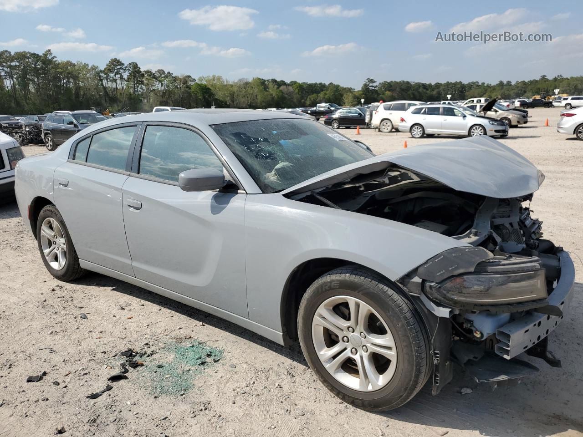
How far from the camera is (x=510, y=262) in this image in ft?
7.37

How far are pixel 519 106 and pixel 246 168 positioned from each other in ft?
220

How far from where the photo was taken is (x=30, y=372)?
10.2 ft

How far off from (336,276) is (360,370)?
1.82 feet

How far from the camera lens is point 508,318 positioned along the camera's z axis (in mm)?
2352

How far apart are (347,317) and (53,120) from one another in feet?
72.2

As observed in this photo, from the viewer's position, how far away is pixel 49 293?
4434 mm

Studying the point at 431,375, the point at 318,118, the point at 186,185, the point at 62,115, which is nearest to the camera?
the point at 431,375

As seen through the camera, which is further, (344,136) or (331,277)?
(344,136)

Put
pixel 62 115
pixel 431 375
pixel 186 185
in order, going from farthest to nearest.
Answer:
pixel 62 115, pixel 186 185, pixel 431 375

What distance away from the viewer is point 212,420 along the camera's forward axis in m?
2.56

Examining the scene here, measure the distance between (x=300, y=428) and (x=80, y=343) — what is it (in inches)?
76.8

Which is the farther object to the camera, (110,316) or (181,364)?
(110,316)

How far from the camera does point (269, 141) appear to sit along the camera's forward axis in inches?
137

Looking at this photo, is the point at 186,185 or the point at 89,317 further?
the point at 89,317

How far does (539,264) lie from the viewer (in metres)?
2.22

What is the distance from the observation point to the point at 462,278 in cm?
217

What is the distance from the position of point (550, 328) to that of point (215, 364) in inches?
82.0

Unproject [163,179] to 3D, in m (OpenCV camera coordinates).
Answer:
(-0.98, -0.30, 3.49)

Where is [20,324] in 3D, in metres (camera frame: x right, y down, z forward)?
(-2.27, 0.89, 3.82)

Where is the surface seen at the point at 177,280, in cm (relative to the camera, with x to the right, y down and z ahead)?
(-85, 46, 339)

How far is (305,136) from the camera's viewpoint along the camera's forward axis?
3.80m

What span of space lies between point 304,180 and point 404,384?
1521 millimetres
